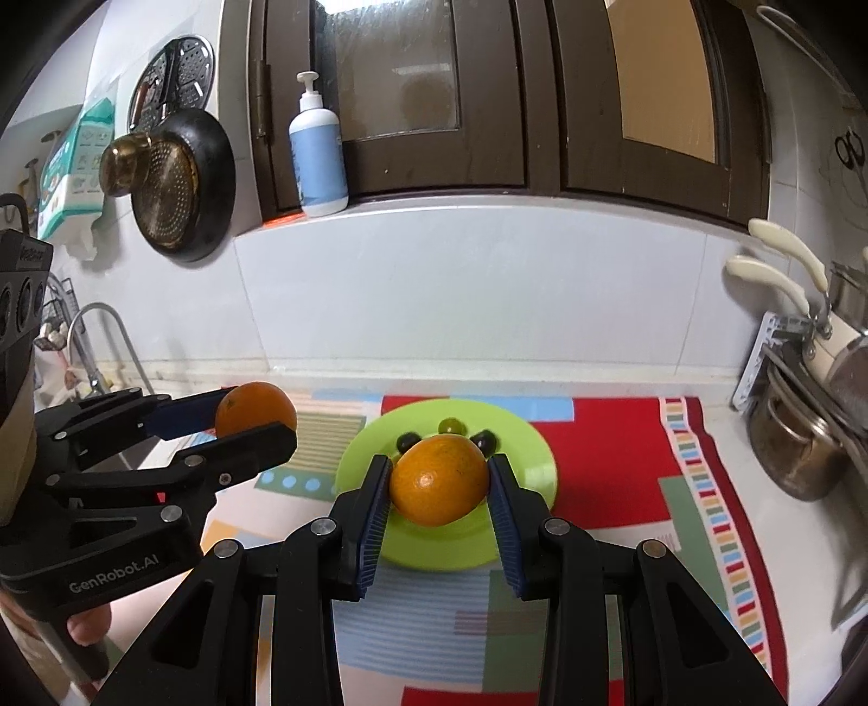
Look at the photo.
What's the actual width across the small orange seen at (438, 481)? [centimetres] 3.2 centimetres
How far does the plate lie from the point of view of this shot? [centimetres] 25.5 centimetres
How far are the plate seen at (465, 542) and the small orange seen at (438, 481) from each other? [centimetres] 19.4 centimetres
